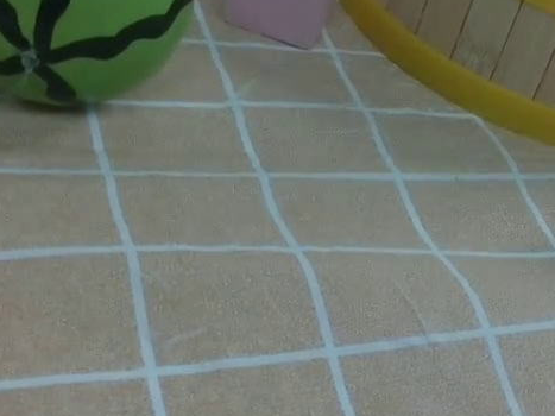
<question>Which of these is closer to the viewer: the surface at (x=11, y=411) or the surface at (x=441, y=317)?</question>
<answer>The surface at (x=11, y=411).</answer>
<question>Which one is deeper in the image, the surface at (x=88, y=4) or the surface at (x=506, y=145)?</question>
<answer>The surface at (x=506, y=145).</answer>
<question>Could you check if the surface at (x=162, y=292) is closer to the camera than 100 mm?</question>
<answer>No.</answer>
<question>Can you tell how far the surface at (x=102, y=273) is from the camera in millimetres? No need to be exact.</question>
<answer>294 mm.</answer>
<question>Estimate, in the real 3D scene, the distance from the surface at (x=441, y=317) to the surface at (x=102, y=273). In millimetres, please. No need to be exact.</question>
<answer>96 mm.</answer>
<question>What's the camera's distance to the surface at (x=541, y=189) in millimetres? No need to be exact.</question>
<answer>373 mm.</answer>
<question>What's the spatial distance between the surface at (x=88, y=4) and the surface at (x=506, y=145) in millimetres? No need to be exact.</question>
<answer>164 mm.</answer>
